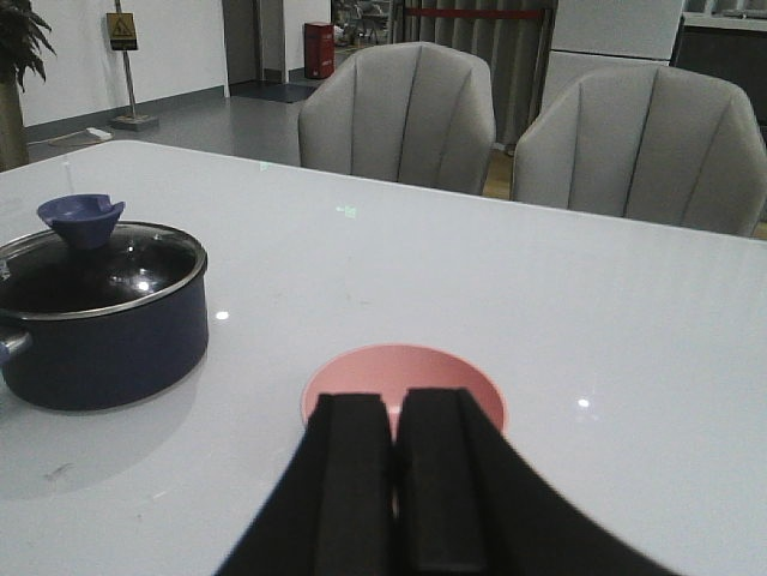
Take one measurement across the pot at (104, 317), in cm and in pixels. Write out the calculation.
Physical size ≈ 16.7 cm
Edge pixels: (104, 196), (104, 407)
Size in pixels = 407 − 196 = 211 px
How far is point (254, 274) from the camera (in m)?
0.66
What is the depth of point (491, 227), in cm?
82.0
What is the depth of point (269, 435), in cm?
43.6
